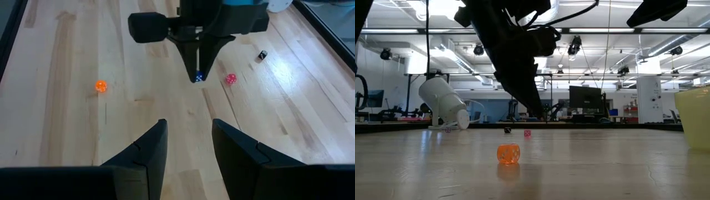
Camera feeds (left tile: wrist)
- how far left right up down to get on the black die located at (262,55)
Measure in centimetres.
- Right by 17.9 centimeters; up by 0.5 centimeters
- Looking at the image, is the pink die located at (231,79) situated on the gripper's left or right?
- Right
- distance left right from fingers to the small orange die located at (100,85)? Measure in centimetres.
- Left by 13.3 centimeters
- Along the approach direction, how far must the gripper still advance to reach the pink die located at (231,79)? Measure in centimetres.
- 24.1 centimeters
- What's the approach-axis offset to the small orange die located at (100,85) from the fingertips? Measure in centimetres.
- 18.2 centimeters
